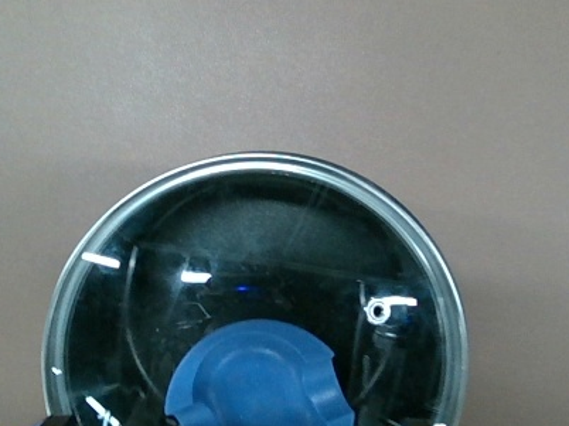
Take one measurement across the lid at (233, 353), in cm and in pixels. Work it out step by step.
Physical span ≈ 17.7 cm
Endpoints: (44, 353), (464, 353)
Span in pixels = 464 - 44 = 420 px
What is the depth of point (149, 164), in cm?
29.6
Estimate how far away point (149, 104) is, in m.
0.294
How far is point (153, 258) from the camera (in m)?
0.246
